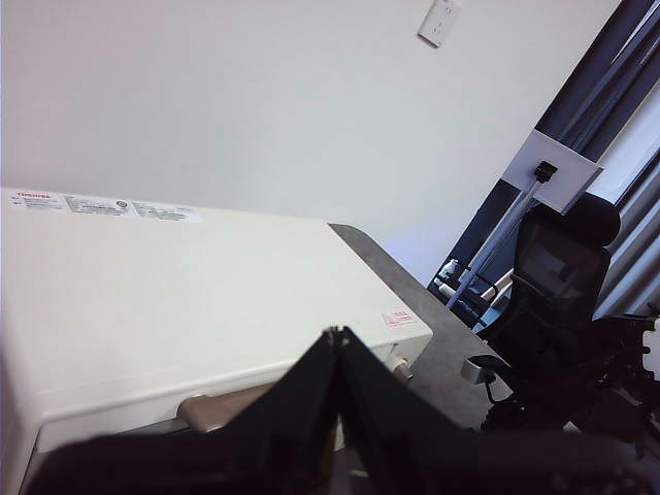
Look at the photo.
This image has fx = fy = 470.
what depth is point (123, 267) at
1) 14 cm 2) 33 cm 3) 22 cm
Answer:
2
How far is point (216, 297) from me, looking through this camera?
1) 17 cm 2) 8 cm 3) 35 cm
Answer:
3
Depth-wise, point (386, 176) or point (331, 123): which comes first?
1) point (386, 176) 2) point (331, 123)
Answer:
2
